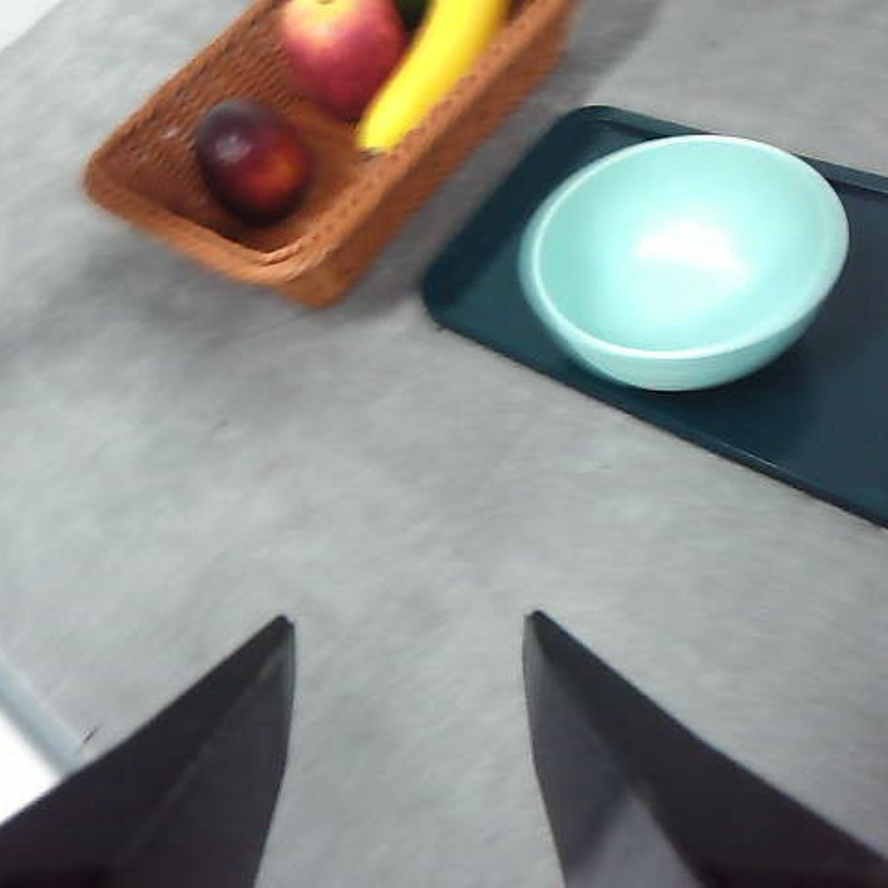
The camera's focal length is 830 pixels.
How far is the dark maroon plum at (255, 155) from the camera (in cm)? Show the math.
True size ≈ 6.0 cm
Edge pixels: (213, 198), (289, 122)
Apparent size = √((289 - 213)² + (198 - 122)²) = 107 px
Depth = focal length · true size / apparent size = 830 · 6.0 / 107 = 46.5 cm
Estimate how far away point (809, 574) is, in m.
0.31
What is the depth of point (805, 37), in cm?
46.2
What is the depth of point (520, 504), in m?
0.36
